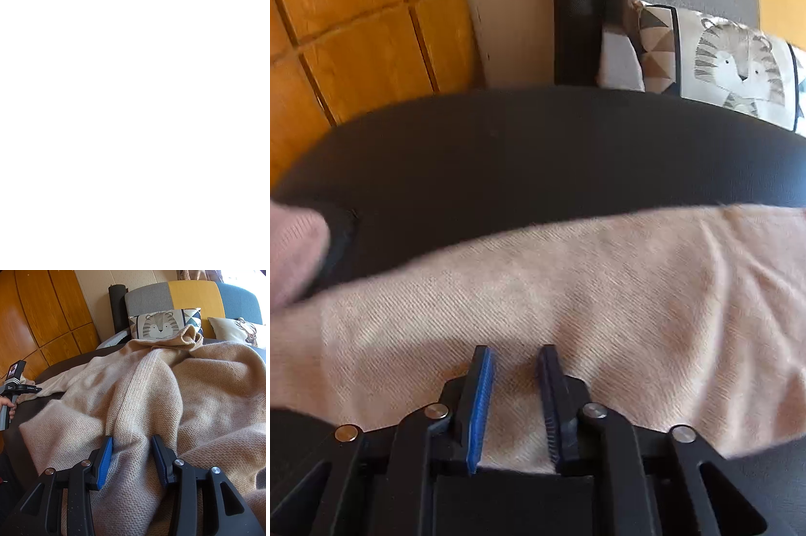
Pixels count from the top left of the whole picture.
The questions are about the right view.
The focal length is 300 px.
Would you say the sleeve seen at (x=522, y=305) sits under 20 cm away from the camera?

yes

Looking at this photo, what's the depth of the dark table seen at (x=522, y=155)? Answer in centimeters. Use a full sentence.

The picture puts the dark table seen at (x=522, y=155) at a depth of 22.7 cm.

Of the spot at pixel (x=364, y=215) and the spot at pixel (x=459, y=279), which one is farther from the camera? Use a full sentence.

Of the spot at pixel (x=459, y=279) and the spot at pixel (x=364, y=215), the more distant from the viewpoint is the spot at pixel (x=364, y=215).

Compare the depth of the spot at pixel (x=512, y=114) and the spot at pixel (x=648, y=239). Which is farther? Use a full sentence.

Out of the spot at pixel (x=512, y=114) and the spot at pixel (x=648, y=239), the one further from the camera is the spot at pixel (x=512, y=114).

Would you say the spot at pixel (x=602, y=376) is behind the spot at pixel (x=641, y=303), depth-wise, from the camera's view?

no

